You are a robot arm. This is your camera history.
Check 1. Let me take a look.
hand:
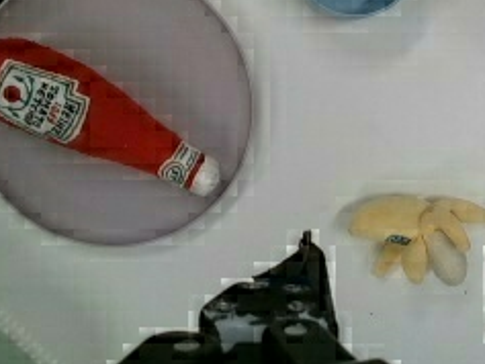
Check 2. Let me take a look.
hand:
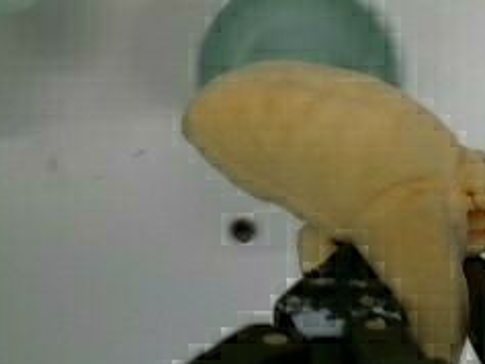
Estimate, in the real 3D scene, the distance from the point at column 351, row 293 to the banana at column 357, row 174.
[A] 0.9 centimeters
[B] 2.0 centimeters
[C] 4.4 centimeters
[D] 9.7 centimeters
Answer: C
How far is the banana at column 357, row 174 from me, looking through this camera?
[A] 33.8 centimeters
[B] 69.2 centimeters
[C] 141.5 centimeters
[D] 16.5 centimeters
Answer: D
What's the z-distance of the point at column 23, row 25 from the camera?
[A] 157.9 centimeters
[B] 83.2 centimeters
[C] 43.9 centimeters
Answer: C
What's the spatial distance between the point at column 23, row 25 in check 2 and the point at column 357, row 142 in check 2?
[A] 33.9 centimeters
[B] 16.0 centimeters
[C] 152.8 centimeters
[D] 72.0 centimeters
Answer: A
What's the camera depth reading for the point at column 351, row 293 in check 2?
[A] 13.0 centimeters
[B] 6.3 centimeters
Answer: A
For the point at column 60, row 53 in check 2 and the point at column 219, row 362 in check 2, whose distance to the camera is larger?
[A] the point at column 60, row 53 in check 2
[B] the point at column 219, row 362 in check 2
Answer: A
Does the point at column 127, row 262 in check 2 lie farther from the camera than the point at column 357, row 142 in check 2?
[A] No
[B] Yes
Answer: B
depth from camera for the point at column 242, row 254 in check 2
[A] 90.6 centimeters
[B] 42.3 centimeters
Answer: B
